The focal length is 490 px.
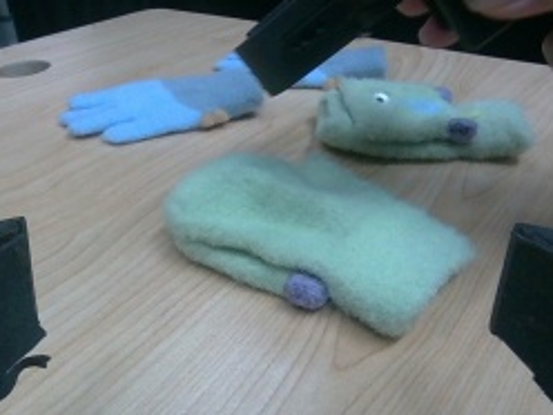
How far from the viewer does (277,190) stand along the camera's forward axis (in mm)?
204

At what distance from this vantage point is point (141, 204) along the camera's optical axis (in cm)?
24.0

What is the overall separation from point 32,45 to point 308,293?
0.470m

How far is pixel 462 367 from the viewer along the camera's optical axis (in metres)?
0.165

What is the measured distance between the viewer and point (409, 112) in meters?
0.284

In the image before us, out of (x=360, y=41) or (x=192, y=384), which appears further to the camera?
(x=360, y=41)

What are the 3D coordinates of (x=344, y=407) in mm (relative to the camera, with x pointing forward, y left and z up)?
(149, -20, -61)

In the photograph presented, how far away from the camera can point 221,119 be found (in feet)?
1.025

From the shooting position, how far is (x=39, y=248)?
207 millimetres

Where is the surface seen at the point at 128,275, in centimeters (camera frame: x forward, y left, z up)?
(19.5, 6.2, -2.8)

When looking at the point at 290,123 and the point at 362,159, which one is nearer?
the point at 362,159

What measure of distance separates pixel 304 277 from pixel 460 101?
0.797 ft

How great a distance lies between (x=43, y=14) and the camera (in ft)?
4.984

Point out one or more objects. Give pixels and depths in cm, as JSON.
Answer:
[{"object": "small eye", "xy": [382, 99], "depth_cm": 29.6}, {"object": "green mitten", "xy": [315, 233], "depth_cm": 18.9}]

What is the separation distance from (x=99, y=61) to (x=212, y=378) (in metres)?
0.375

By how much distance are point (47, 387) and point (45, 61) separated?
386 mm

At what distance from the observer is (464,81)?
1.312ft

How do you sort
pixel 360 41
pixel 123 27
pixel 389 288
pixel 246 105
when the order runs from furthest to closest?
pixel 123 27 > pixel 360 41 > pixel 246 105 > pixel 389 288
